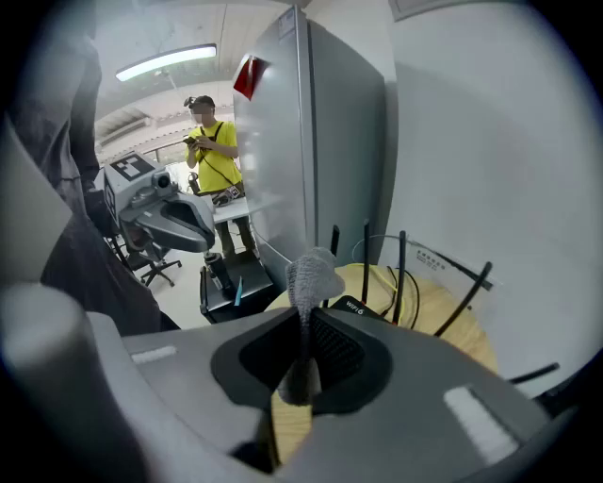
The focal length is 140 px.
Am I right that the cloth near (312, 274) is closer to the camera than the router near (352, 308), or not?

yes

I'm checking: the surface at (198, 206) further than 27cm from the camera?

no

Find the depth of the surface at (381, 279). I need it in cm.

Its depth is about 39.3cm.

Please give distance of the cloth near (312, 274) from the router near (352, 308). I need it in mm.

222mm or so.

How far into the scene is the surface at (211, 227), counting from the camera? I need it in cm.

Roughly 16.4cm.

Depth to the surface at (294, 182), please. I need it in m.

Approximately 0.374m.

